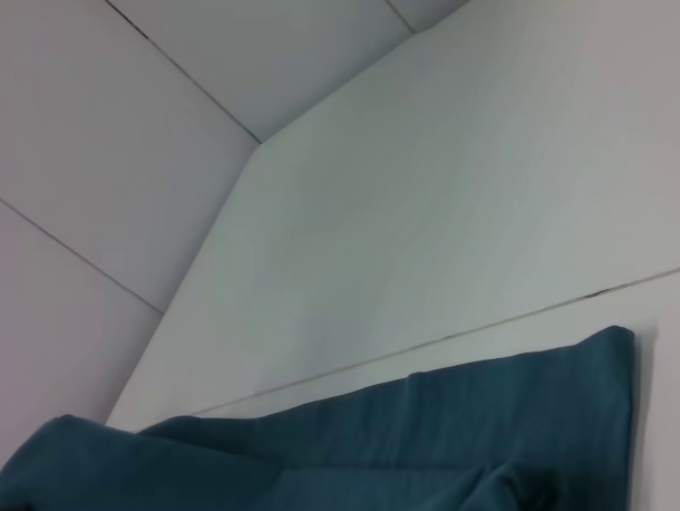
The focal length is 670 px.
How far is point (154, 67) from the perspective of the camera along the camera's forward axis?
114.2 cm

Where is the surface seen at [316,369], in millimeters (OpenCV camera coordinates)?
(-21, 100, 593)

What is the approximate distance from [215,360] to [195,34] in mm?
583

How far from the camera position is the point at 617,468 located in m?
0.324

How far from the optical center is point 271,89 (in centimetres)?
114.6

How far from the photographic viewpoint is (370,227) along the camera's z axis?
2.269ft

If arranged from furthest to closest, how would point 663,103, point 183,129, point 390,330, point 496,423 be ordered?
point 183,129 → point 390,330 → point 663,103 → point 496,423

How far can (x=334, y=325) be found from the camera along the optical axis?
618 millimetres

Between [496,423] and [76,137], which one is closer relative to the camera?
[496,423]

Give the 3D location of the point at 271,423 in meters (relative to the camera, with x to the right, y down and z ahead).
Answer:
(-0.058, 0.143, 0.578)

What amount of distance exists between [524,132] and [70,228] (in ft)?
2.232

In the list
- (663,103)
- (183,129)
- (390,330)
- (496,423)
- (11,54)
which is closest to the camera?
(496,423)

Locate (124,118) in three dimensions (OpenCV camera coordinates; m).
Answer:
(-0.341, -0.216, 1.082)

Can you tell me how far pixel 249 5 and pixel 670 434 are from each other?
0.891m

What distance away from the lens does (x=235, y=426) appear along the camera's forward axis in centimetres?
59.0

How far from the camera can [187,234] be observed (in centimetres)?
111.7

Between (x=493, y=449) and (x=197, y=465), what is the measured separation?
0.237 metres

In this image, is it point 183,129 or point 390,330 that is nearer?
point 390,330

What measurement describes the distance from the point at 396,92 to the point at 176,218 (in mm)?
432

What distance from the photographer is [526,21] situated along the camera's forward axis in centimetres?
72.8

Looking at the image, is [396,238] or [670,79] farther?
[396,238]

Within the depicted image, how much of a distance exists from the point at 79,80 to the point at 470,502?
3.009 feet

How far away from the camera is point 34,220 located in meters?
0.953
